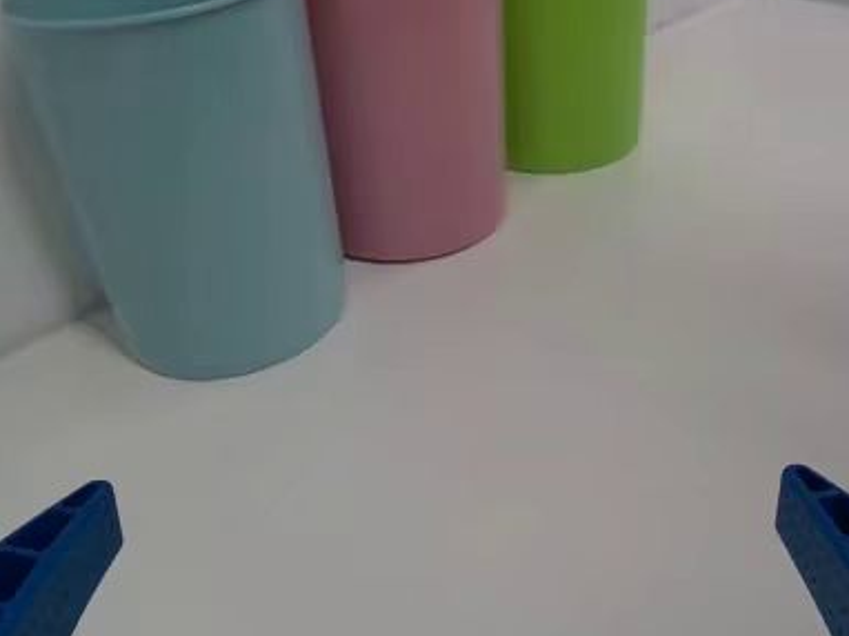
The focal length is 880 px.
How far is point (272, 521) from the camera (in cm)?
43.0
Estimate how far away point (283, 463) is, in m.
0.46
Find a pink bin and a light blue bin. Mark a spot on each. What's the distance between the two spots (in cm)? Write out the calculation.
Pink bin: at (403, 14), depth ≈ 52.6 cm
Light blue bin: at (183, 123), depth ≈ 44.4 cm
Difference across the image ≈ 13.2 cm
Depth difference = 52.6 - 44.4 = 8.2 cm
Total distance = √(difference across the image² + depth difference²) = √(13.2² + 8.2²) = 15.5 cm
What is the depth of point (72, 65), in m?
0.42
